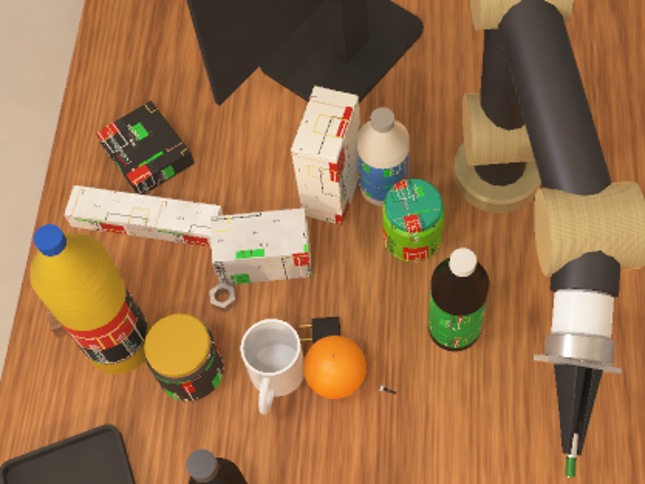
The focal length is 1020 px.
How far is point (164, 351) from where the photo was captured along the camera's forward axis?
1242mm

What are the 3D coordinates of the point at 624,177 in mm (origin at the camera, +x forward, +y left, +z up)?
(1418, -425, 91)

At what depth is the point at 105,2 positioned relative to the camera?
1.615 m

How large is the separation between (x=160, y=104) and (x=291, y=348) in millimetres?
438

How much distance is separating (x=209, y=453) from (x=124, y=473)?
0.272 m

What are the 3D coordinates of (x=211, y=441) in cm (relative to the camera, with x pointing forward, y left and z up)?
(129.3, 13.8, -24.9)

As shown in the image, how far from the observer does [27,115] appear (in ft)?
8.803

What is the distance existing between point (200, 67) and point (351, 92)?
0.236 meters

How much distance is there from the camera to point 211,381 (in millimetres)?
1289

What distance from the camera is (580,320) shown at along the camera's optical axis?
3.415 ft

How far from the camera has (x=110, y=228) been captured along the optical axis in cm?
141.9

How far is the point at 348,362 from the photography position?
1254 millimetres

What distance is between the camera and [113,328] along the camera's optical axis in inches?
48.16

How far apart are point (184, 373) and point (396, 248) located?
12.79 inches

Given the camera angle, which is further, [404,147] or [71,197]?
[71,197]
